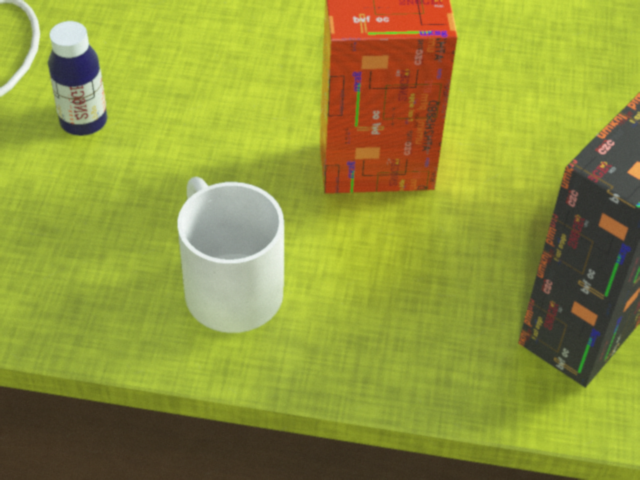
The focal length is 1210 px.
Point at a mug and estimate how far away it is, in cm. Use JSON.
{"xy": [231, 236], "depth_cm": 97.2}
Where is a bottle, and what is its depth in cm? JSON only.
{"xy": [76, 80], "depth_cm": 102.3}
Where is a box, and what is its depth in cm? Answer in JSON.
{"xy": [384, 93], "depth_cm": 95.0}
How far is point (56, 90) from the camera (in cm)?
104.0
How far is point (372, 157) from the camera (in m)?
1.007
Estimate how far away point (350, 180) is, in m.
1.027
